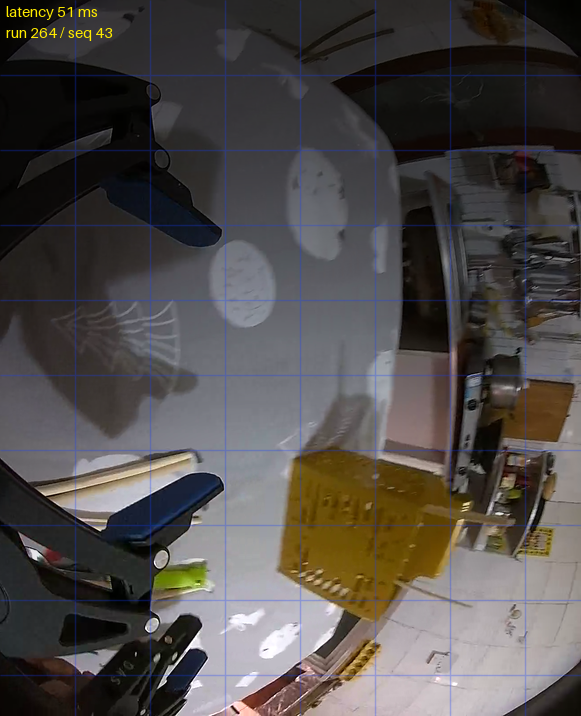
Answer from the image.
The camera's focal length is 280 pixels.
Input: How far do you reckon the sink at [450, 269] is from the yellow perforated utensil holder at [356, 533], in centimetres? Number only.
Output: 80.1
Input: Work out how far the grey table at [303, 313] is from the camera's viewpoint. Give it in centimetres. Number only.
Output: 23.7
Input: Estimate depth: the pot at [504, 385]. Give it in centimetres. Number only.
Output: 92.5
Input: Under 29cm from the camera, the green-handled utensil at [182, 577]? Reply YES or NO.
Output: YES
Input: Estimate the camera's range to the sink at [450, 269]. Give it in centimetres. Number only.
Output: 72.7
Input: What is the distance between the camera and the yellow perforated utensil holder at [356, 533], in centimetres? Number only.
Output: 19.6
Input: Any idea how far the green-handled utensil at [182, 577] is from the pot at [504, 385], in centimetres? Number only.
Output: 124.4
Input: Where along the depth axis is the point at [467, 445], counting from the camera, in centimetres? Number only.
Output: 104.1
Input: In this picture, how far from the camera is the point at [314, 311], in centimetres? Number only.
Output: 24.9
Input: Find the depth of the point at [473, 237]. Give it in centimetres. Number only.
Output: 101.8
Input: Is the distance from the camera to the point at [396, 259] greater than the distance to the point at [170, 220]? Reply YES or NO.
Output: YES
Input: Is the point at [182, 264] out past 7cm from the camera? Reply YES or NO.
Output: YES
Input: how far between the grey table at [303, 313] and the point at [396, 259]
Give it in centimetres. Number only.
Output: 22.7
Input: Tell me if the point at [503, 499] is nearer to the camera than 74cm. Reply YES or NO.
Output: NO
